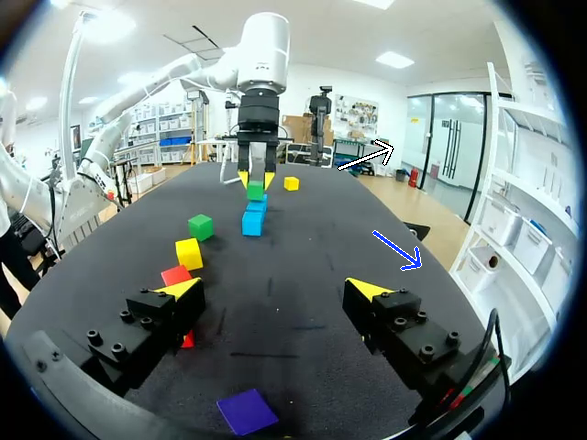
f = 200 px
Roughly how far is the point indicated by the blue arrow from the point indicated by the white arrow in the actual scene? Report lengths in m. 5.28 m
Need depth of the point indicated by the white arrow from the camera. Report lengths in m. 4.39 m
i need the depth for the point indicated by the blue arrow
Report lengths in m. 0.25 m
